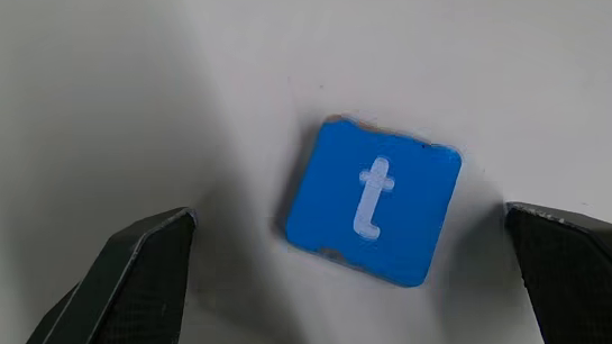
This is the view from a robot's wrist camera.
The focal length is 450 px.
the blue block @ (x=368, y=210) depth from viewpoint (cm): 9.9
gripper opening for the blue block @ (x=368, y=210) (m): 0.032
